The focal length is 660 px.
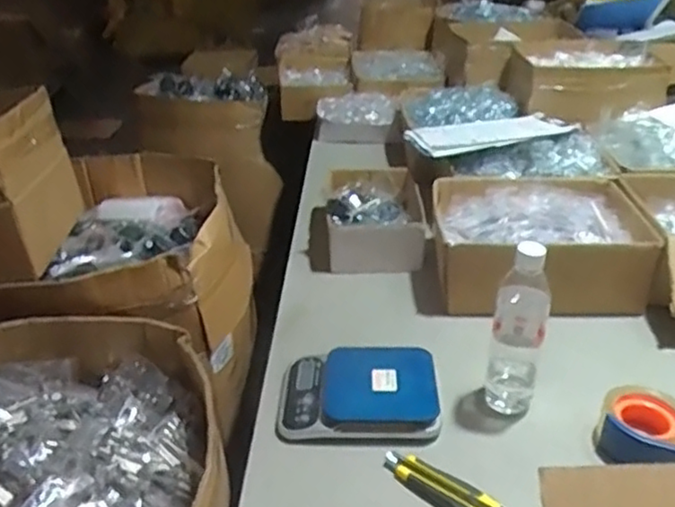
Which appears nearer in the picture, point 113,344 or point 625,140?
point 113,344

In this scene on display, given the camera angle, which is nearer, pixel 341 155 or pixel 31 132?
pixel 31 132

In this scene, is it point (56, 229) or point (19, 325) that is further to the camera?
point (56, 229)

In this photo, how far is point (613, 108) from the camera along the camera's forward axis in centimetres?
138.5

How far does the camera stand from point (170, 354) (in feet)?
2.92

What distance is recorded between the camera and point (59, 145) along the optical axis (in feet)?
3.83

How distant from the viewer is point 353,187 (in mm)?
1298

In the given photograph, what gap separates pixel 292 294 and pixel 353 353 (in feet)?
0.68

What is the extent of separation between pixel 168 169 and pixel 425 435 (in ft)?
2.66

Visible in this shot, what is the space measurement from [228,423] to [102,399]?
26.6 centimetres

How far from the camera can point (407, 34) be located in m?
2.08

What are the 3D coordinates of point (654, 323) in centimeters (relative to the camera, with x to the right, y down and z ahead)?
(49.2, 10.8, 100.4)

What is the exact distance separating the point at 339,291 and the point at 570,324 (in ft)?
1.18

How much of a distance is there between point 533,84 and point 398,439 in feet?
3.15

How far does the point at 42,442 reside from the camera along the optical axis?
0.78 metres

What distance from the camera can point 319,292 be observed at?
1.07m

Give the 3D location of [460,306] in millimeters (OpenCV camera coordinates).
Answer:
(192, 83, 1015)

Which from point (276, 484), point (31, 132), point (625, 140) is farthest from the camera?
point (625, 140)

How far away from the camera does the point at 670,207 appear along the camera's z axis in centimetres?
119.7

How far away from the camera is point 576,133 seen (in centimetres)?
122.8

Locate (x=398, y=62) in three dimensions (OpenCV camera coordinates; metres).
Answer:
(0.170, -0.535, 1.839)

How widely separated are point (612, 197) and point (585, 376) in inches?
14.42

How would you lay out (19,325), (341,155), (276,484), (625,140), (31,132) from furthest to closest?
(341,155)
(625,140)
(31,132)
(19,325)
(276,484)
